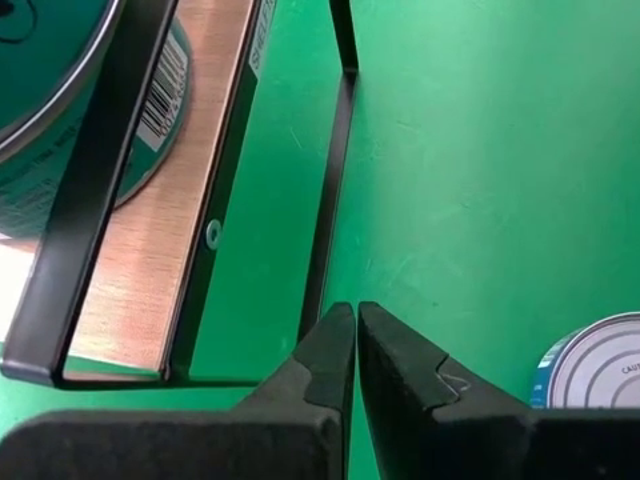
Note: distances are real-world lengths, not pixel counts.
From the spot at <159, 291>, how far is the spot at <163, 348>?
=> 13 mm
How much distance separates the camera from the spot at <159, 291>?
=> 100 mm
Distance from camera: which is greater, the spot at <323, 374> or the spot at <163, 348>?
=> the spot at <163, 348>
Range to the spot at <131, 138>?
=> 74 mm
